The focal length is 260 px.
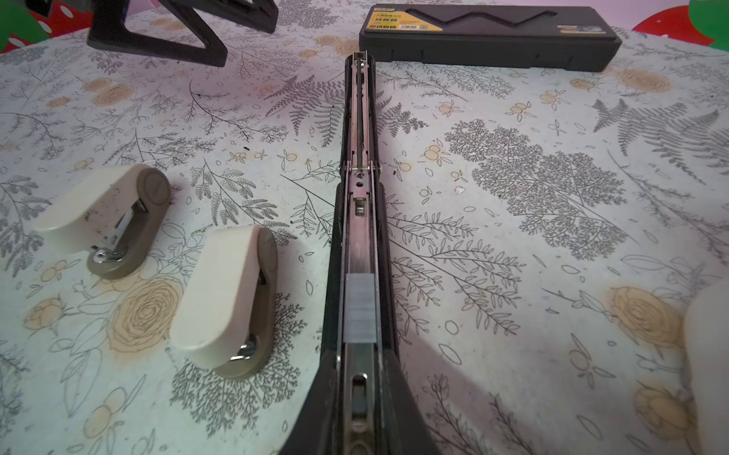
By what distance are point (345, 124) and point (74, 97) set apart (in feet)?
1.028

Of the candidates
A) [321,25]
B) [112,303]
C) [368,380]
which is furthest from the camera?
[321,25]

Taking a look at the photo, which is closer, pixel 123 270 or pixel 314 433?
pixel 314 433

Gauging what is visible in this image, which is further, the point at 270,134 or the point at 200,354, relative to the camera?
the point at 270,134

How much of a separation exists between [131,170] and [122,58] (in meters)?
0.285

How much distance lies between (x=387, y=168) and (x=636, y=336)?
0.155 meters

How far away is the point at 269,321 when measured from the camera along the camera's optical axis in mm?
124

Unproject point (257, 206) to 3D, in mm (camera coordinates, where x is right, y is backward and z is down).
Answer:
(-70, -175, -9)

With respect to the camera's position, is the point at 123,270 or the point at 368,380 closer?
the point at 368,380

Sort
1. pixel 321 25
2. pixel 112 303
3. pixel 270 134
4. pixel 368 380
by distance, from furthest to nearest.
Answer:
pixel 321 25 → pixel 270 134 → pixel 112 303 → pixel 368 380

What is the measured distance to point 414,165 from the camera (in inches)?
7.45

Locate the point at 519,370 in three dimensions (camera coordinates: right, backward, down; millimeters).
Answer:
(71, -113, 62)

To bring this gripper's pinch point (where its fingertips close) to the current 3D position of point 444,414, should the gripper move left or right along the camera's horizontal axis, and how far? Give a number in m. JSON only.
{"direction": "right", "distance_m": 0.036}

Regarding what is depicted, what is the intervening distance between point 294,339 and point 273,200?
0.089 metres

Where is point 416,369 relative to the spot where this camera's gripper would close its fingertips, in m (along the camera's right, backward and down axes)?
(0.026, -0.021, 0.013)

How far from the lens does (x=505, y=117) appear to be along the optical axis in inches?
8.58

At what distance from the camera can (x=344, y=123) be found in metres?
0.183

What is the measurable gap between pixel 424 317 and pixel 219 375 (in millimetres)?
97

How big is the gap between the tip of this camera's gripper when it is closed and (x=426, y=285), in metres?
0.059

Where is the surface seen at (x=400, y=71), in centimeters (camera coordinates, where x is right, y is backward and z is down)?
(4.2, -27.1, -14.9)

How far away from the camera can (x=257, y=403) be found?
0.364ft

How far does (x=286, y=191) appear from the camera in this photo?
0.181 m

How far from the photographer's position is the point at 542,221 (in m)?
0.157

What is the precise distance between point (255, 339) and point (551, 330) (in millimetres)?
140

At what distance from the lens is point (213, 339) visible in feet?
0.289

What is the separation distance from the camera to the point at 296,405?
0.361 ft

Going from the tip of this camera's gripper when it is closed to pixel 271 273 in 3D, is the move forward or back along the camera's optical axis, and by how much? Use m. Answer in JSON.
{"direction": "forward", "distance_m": 0.039}
